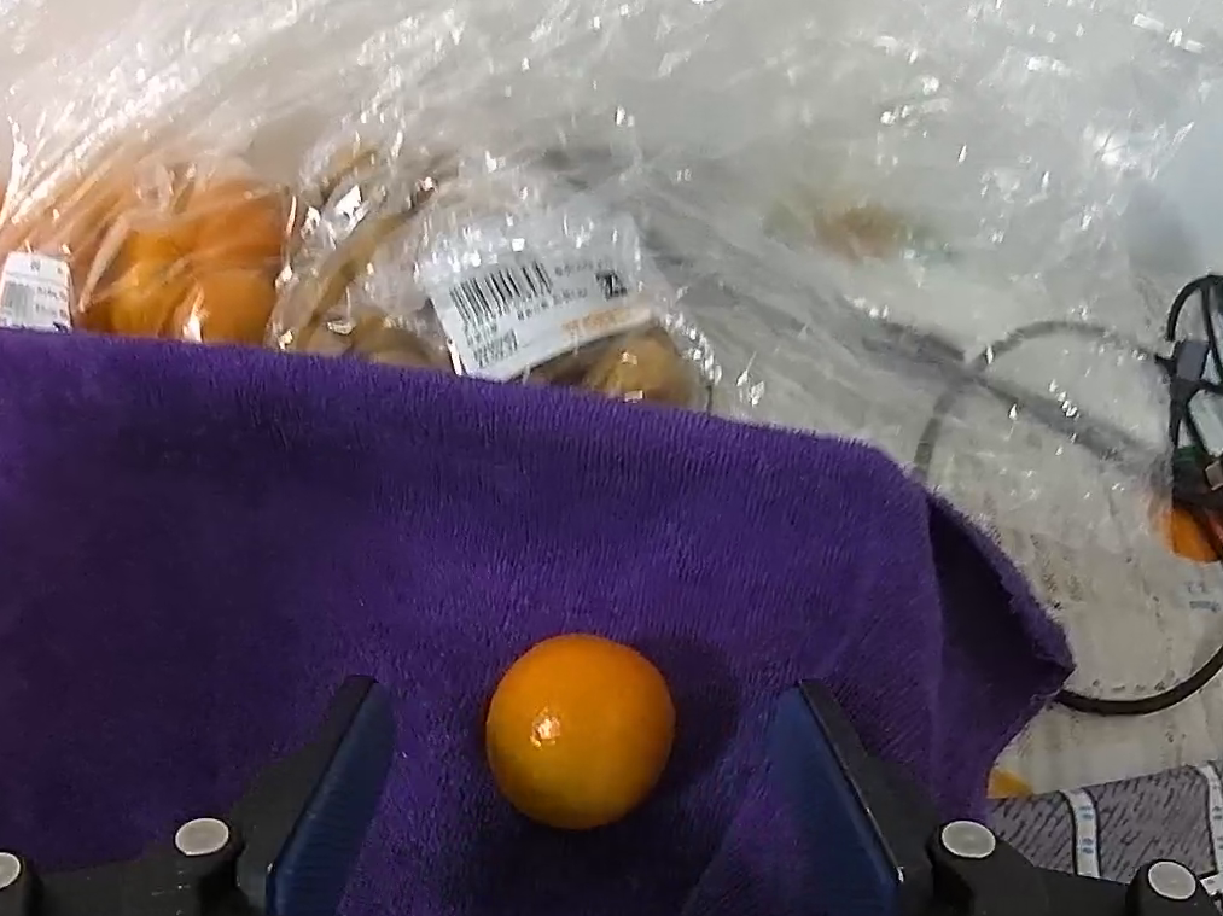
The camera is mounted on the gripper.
Could you tell me the width of the round orange kumquat at (580, 730) in inches? Format: JSON Answer: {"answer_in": 1.3}
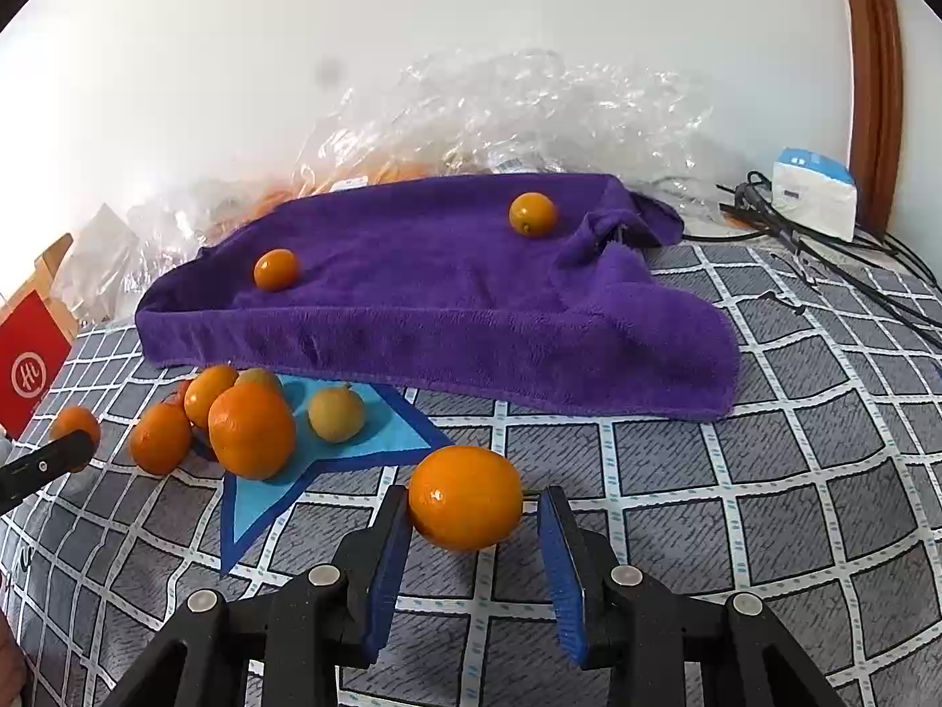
Could you tell me the width of the smaller orange at (465, 497) in inches? Format: JSON Answer: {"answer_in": 1.2}
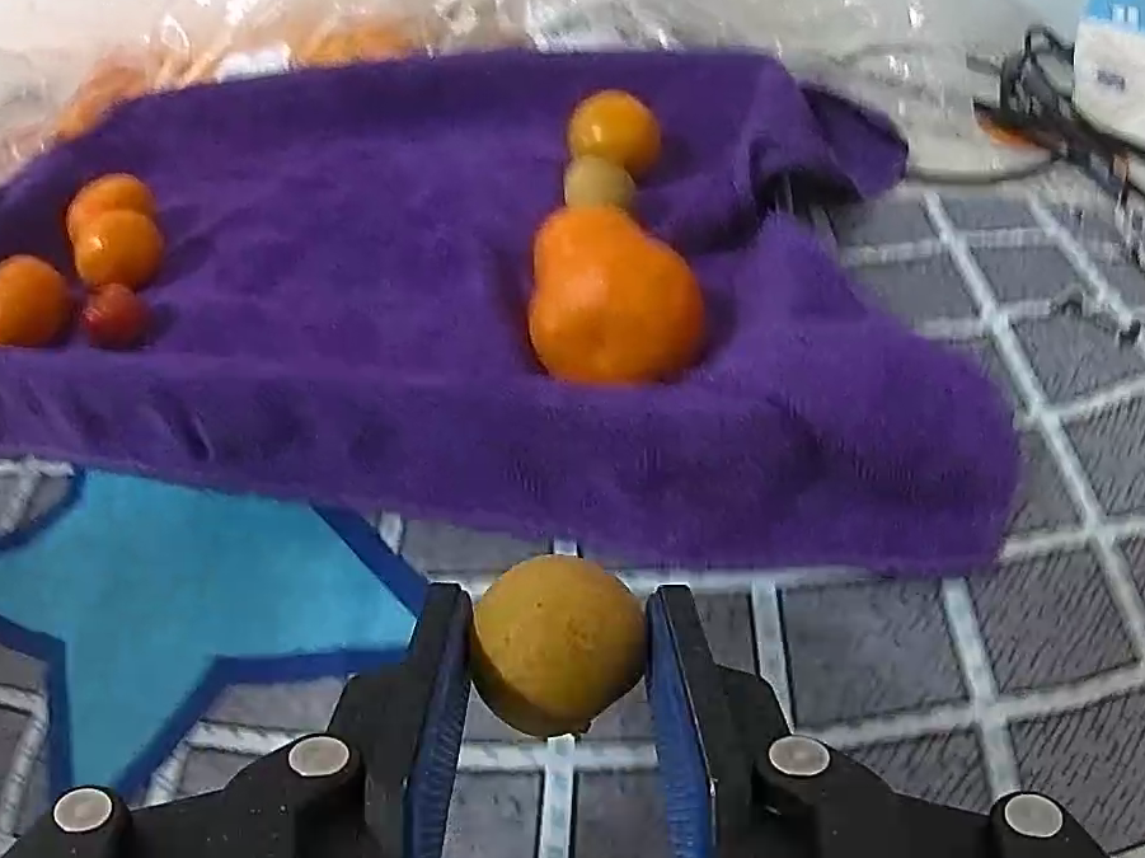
Could you tell me the width of the small yellow-brown fruit at (559, 645) in inches? Format: JSON Answer: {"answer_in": 1.0}
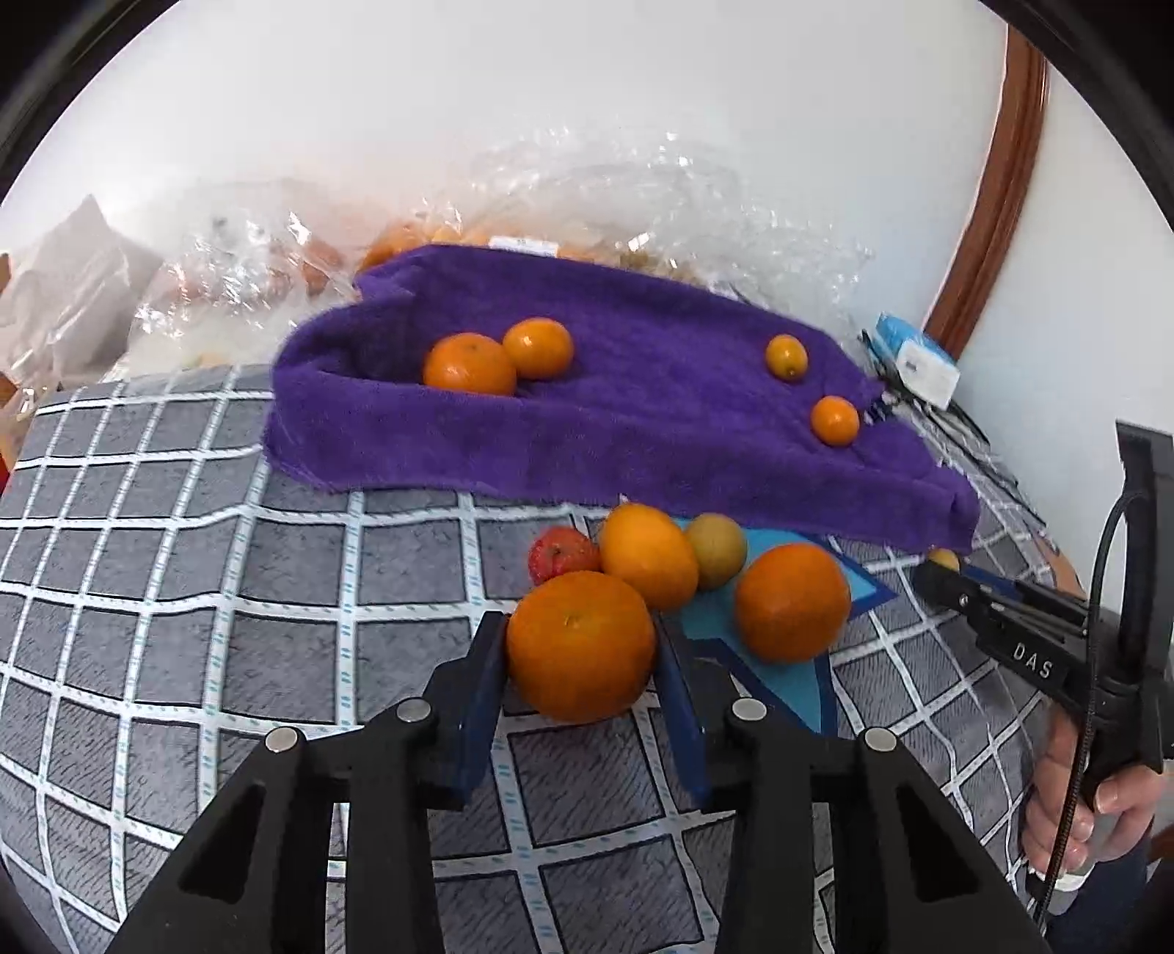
Could you tell me the width of the large orange at (579, 646) in inches? Format: JSON Answer: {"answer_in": 1.4}
